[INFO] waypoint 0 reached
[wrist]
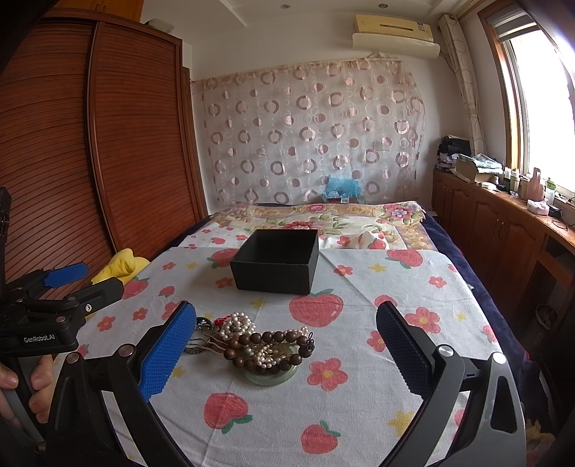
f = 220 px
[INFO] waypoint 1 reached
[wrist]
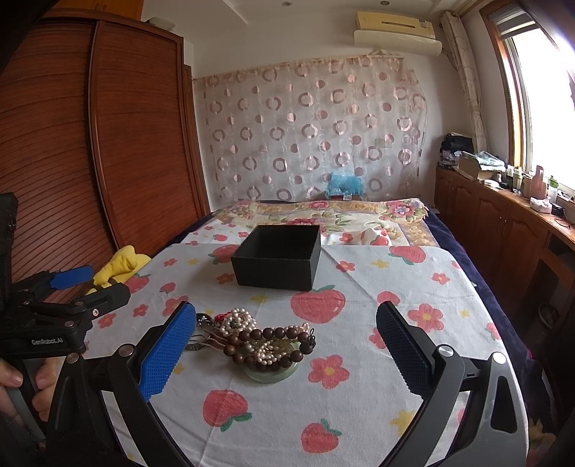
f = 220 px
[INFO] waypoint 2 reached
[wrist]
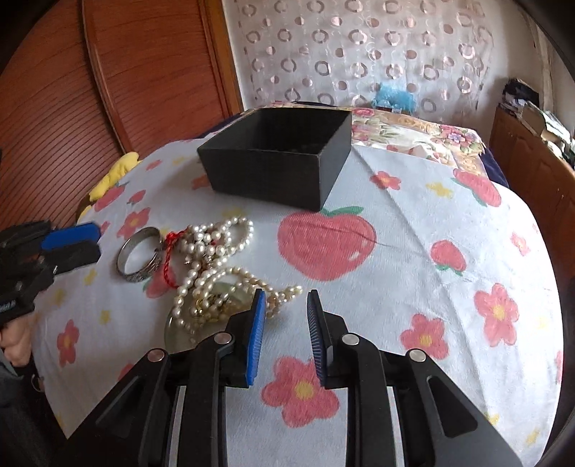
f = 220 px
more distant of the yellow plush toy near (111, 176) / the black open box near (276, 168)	the yellow plush toy
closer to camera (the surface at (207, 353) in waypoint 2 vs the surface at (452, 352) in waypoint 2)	the surface at (207, 353) in waypoint 2
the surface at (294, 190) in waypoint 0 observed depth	2.21 meters
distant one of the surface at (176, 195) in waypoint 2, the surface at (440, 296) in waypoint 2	the surface at (176, 195) in waypoint 2
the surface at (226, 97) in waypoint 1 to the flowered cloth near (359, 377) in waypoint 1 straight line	2.46 meters
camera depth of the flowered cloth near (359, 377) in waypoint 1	0.19 meters
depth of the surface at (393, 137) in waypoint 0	1.75 meters
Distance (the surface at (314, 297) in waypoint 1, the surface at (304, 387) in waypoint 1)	0.15 meters
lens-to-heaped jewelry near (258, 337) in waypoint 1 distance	0.24 meters
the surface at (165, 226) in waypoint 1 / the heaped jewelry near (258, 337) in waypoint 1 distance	1.11 meters
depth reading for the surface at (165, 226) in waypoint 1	1.11 meters
